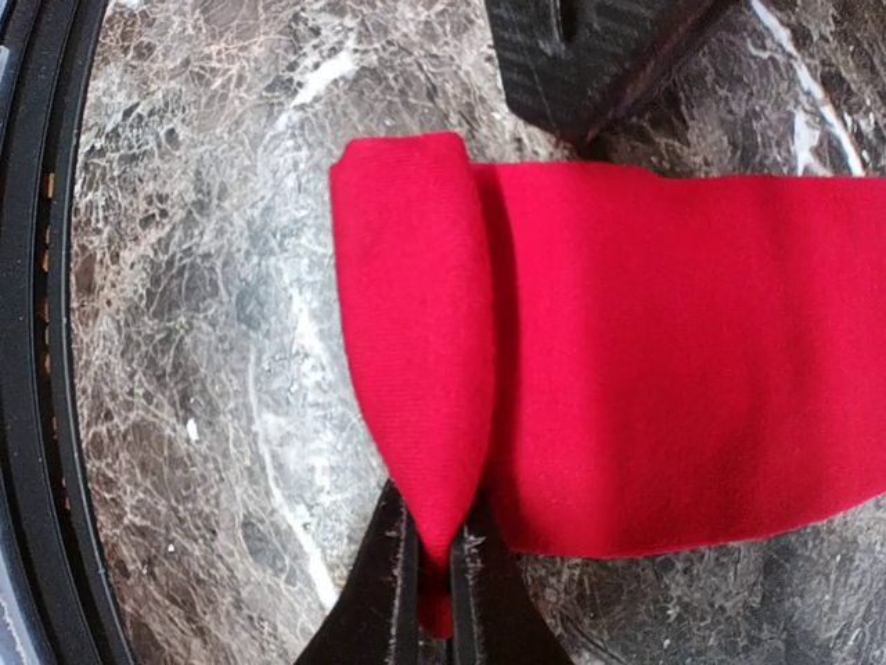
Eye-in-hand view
**Question:** What is the forward (approach-axis) distance from the jaw tips to the sock at [666, 376] in mm? Roughly is fine. Digits only.
**Answer:** 17

**Question:** The sock at [666, 376], left or right of the fingertips, and how much in mm? Roughly is fine.
**Answer:** right: 46

